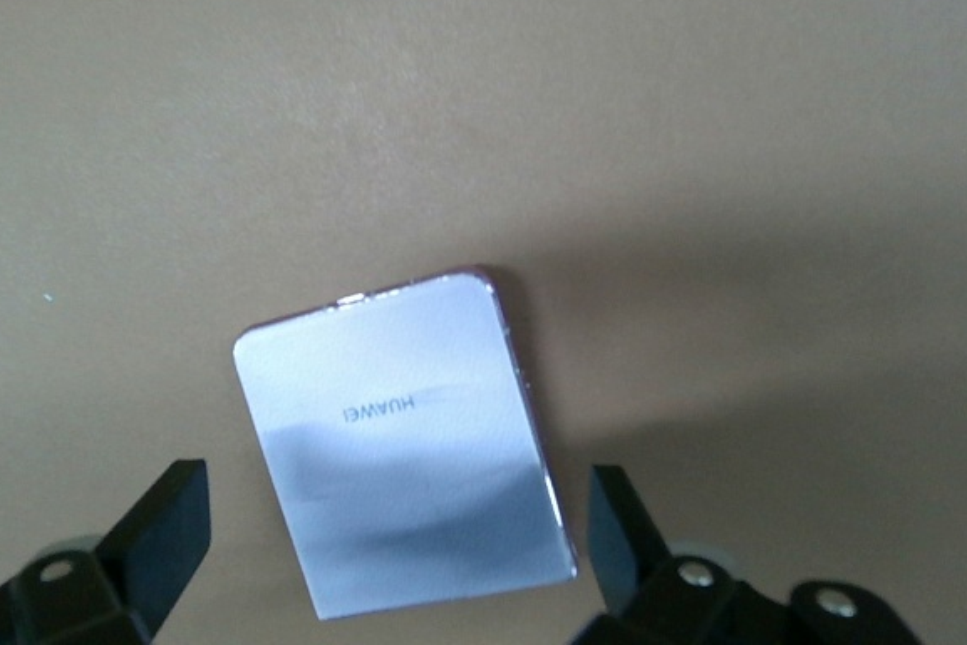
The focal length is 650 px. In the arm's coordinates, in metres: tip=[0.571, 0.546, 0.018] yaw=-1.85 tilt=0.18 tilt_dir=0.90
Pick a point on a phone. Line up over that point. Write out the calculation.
Phone: at (408, 439)
Going straight down, the gripper lands at: (412, 468)
Error right in the image ≈ -0.001 m
Error up in the image ≈ 0.008 m
Image right, in the arm's axes = (cos(yaw), sin(yaw)) = (cos(-1.85), sin(-1.85)) = (-0.276, -0.961)
Image up, in the arm's axes = (-sin(yaw), cos(yaw)) = (0.961, -0.276)
Move = error right × image right + error up × image up = -0.001 × (-0.276, -0.961) + 0.008 × (0.961, -0.276) = (0.008, -0.001) m
Goal = tip + move = (0.571, 0.546) + (0.008, -0.001) = (0.579, 0.545) m
Distance to move = √(0.008² + (-0.001)²) = 0.008 m
Lined up to begin with (within 0.02 m)? 0.008 < 0.02, so yes
